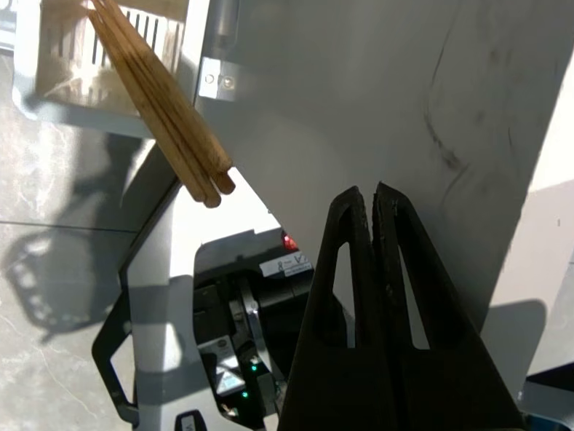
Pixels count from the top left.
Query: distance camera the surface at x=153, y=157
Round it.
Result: approx. 33 inches
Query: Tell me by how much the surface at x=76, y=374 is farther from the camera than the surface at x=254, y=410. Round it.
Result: approx. 7 inches
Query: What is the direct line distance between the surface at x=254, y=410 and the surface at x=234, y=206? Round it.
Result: approx. 15 inches
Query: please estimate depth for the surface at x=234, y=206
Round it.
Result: approx. 25 inches
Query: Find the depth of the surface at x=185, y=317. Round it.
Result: approx. 27 inches
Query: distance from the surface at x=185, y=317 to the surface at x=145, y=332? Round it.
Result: approx. 2 inches
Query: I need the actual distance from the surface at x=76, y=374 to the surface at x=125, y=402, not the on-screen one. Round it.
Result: approx. 12 inches
